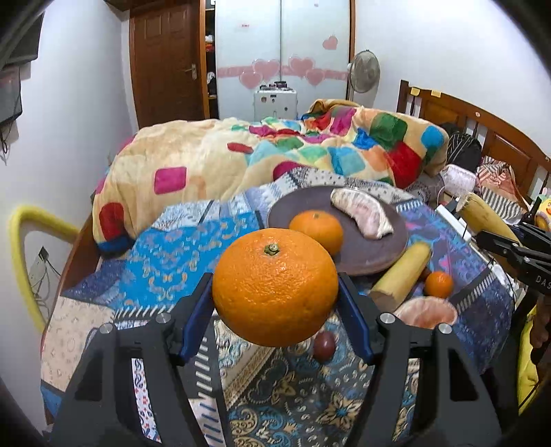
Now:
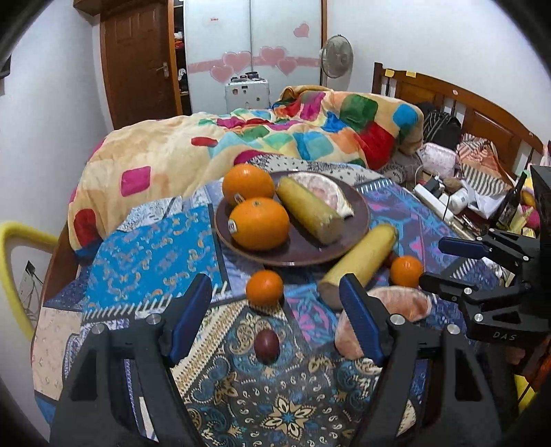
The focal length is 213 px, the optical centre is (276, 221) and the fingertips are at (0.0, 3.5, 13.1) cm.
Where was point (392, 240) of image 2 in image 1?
[428, 257]
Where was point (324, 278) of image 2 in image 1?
[374, 287]
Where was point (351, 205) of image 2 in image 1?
[392, 223]
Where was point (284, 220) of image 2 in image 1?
[340, 233]
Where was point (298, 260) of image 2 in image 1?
[349, 271]
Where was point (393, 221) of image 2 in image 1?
[424, 240]
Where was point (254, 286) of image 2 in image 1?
[308, 292]
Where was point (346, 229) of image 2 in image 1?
[388, 245]
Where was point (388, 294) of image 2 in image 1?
[426, 303]
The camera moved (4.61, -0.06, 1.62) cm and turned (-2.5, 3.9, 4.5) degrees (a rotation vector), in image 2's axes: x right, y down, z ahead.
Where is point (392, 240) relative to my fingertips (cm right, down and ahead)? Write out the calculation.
In image 1: (428, 257)
Lens distortion: too large to triangulate
Estimated depth: about 19.8 cm
Right of the camera: about 12.2 cm
Down from the camera: about 2.0 cm
Offset = (right, down, depth) - fingertips = (12.2, 2.0, 19.8) - (0.0, 3.5, 13.1) = (12.2, -1.5, 6.7) cm
If I closed now, would that point be between the fingertips? no
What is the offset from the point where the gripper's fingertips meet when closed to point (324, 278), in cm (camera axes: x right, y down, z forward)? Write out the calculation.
In image 1: (374, 287)
Lens distortion: too large to triangulate
Estimated depth: about 17.3 cm
Right of the camera: about 4.1 cm
Down from the camera: about 4.8 cm
Offset = (right, down, depth) - fingertips = (4.1, 4.8, 17.3) - (0.0, 3.5, 13.1) = (4.1, 1.3, 4.2) cm
If I closed now, would that point be between the fingertips? no
